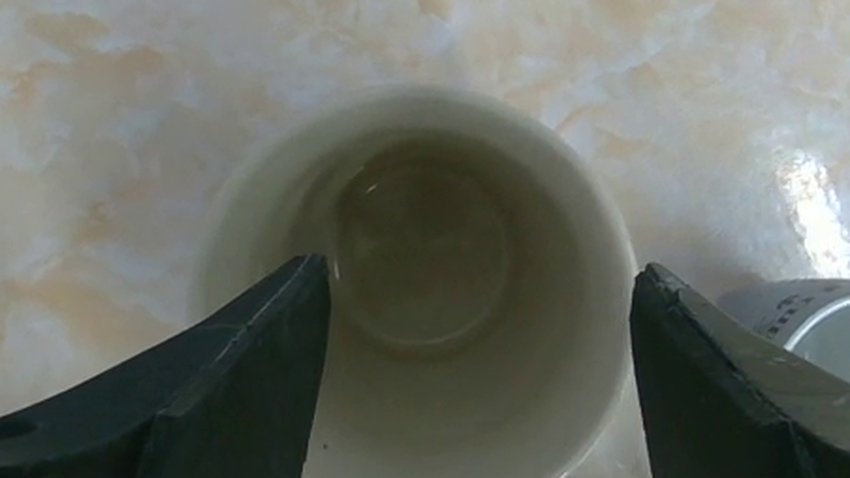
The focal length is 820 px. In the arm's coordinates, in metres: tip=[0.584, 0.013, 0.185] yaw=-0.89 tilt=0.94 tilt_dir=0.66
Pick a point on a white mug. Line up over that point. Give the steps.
White mug: at (416, 183)
Going straight down, the gripper lands at: (462, 262)
Gap right in the picture: about -0.017 m
Gap up in the picture: about 0.029 m
Picture right, in the arm's axes = (cos(yaw), sin(yaw)) = (cos(-0.89), sin(-0.89)) = (0.629, -0.777)
Picture up, in the arm's axes = (-sin(yaw), cos(yaw)) = (0.777, 0.629)
Move = gap right * picture right + gap up * picture up = -0.017 * (0.629, -0.777) + 0.029 * (0.777, 0.629) = (0.012, 0.031) m
New position = tip + move = (0.584, 0.013) + (0.012, 0.031) = (0.596, 0.044) m
Length of the move = sqrt(0.012^2 + 0.031^2) = 0.033 m
Already lined up (within 0.02 m)? 0.033 >= 0.02, so no
